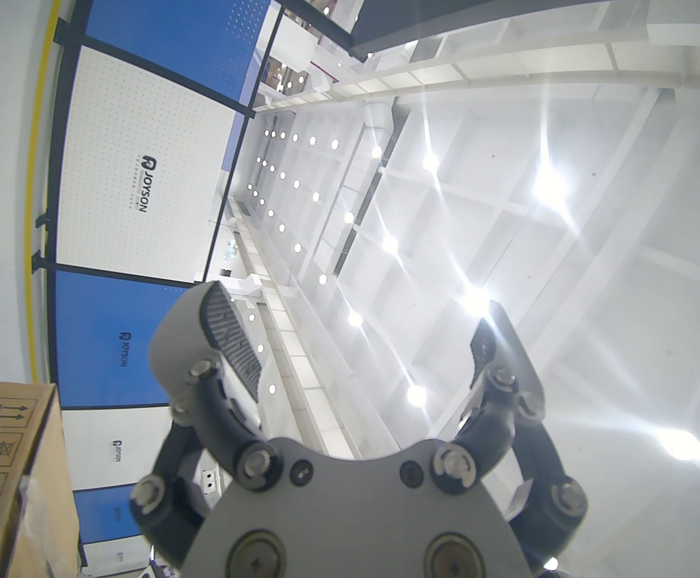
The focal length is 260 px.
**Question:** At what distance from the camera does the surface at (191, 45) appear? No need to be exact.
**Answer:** 1.5 m

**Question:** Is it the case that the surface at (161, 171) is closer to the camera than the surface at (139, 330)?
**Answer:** Yes

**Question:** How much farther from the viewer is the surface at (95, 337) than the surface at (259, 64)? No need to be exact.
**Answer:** 0.3 m

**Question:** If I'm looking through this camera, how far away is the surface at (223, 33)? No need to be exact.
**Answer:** 1.6 m

